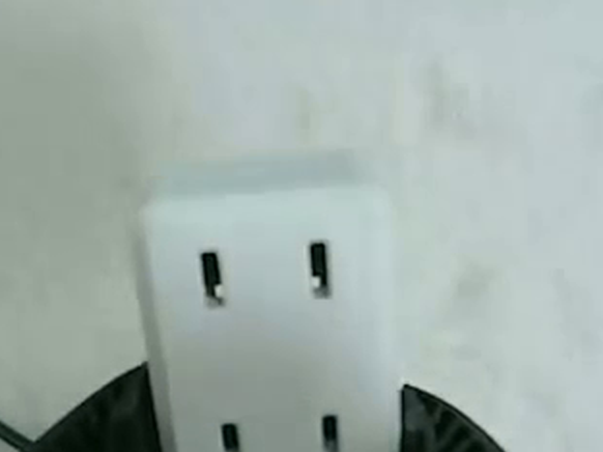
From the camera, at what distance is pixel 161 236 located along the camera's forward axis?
4.26 inches

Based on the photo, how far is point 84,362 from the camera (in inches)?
8.90

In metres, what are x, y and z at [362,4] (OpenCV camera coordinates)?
(0.014, -0.051, 0.207)

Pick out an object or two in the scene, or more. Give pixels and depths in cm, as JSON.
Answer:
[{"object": "white outlet block", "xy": [269, 360], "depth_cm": 11.3}]

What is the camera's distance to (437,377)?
21.3 cm

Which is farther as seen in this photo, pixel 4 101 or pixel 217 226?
pixel 4 101

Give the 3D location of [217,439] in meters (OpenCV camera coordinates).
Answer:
(-0.011, 0.029, 0.116)

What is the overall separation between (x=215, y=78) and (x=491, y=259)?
7.9 centimetres

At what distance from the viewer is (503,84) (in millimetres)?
205

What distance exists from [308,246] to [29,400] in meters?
0.15

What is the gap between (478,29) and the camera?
0.670ft

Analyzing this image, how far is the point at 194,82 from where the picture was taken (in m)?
0.21

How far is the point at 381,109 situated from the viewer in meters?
0.21

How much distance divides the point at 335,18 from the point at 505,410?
4.04 inches

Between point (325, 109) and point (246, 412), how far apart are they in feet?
0.36

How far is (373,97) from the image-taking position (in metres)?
0.21

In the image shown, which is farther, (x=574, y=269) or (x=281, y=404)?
(x=574, y=269)
